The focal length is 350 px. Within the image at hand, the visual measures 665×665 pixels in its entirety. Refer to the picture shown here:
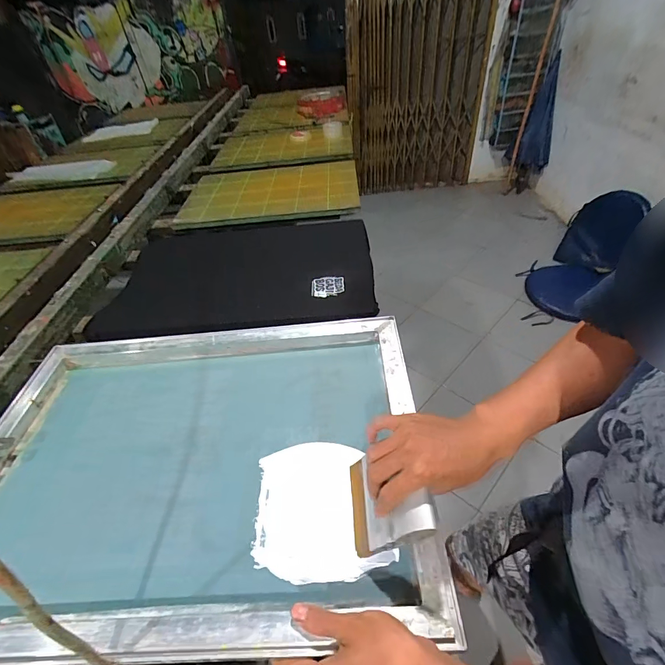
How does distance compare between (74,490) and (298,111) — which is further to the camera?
(298,111)

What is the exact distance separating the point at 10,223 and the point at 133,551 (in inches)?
50.79

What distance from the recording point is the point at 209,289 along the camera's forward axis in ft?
3.58

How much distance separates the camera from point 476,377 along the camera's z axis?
1705 mm

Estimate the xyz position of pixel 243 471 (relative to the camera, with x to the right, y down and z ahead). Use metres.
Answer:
(-0.126, 0.196, 0.502)

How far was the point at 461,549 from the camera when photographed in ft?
2.36

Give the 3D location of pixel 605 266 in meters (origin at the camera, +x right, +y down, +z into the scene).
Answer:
(1.650, -0.396, 2.142)

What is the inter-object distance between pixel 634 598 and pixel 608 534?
1.81 inches

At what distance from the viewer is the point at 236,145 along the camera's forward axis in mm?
1544

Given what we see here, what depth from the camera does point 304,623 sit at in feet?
1.14

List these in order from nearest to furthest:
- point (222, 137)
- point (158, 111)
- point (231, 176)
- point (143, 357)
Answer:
1. point (143, 357)
2. point (231, 176)
3. point (222, 137)
4. point (158, 111)

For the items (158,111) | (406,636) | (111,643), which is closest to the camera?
(406,636)

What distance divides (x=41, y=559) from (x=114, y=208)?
1030mm

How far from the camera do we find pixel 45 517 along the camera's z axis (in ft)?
1.57

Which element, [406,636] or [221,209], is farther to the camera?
[221,209]

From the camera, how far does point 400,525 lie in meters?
0.35

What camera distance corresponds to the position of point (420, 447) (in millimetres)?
360

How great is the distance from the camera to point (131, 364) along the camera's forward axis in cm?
67.0

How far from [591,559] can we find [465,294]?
198.6 centimetres

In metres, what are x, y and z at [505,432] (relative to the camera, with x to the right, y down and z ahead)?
(0.179, 0.104, 0.367)

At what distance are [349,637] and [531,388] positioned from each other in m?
0.30

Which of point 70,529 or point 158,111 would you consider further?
point 158,111

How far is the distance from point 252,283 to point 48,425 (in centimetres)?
65.2
